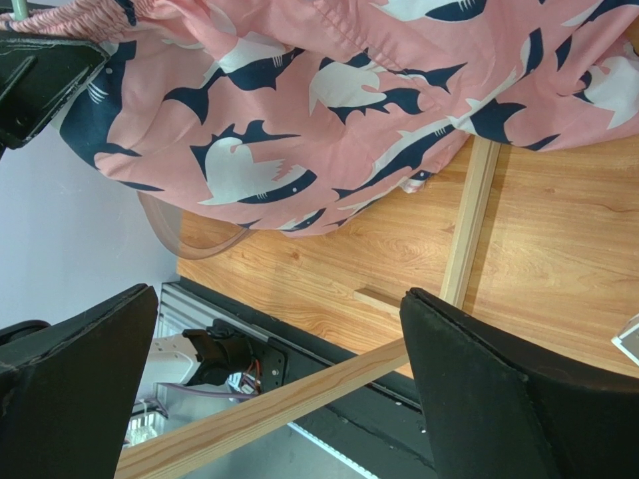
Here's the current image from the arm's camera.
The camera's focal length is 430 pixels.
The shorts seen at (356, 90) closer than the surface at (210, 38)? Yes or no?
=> No.
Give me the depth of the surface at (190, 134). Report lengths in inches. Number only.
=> 11.2
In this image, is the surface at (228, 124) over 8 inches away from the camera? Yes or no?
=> Yes.
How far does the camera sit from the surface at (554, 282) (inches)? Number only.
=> 18.8
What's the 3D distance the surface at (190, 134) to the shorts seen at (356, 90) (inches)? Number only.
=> 5.4
